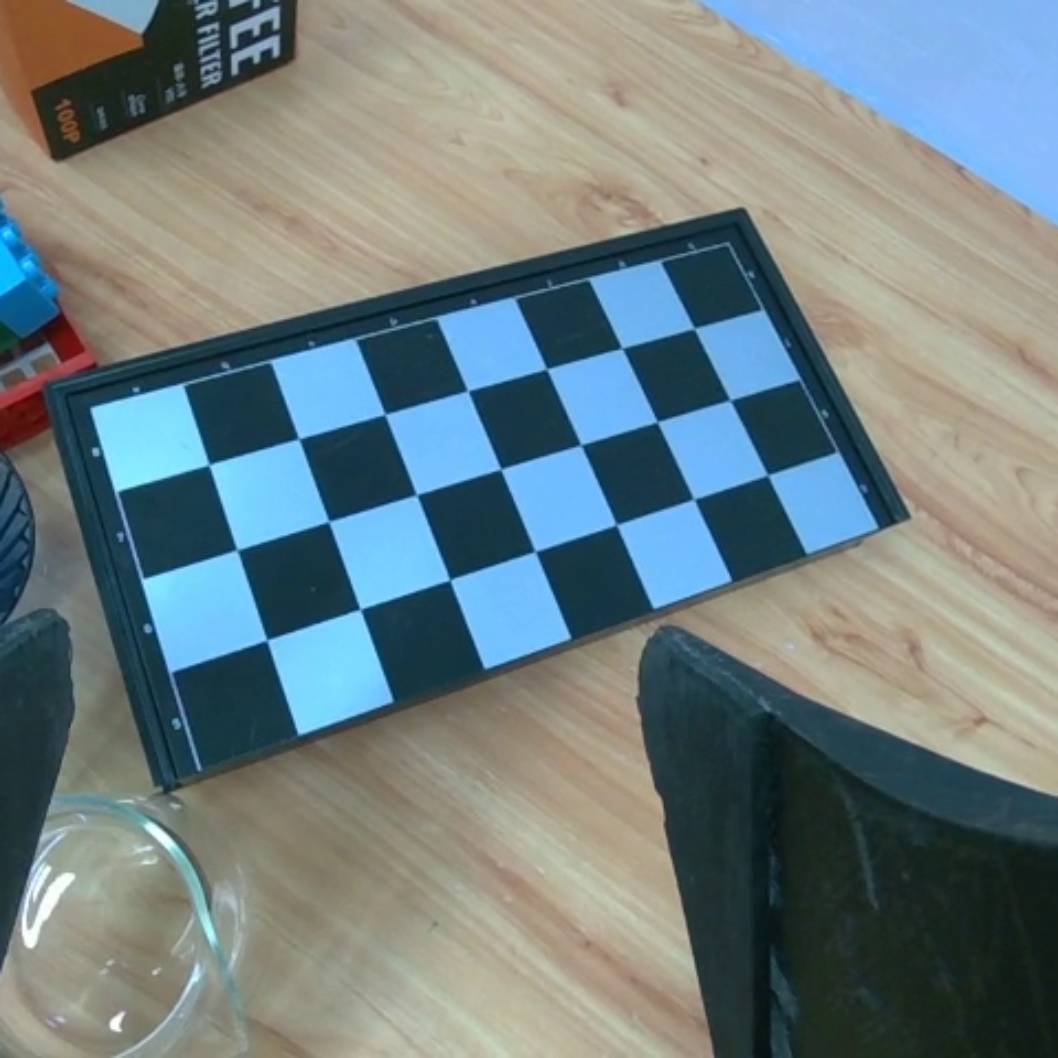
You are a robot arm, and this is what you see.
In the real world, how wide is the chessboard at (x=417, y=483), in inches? ~6.2 inches
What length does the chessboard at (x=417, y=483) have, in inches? ~12.4 inches
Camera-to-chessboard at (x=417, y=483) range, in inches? ~14.4 inches
